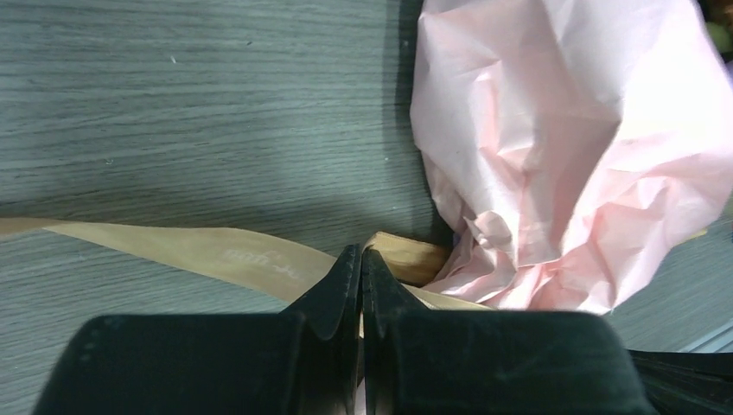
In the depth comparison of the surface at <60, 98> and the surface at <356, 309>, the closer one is the surface at <356, 309>.
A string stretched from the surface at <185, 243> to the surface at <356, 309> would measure 88 mm.
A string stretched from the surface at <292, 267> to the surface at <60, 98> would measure 100 mm.
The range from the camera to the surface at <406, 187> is 192 mm.
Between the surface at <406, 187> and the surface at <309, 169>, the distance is 54 mm.
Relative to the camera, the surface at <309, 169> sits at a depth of 165 mm.
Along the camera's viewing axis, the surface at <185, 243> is 146 mm out.
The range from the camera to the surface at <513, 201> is 160 mm.
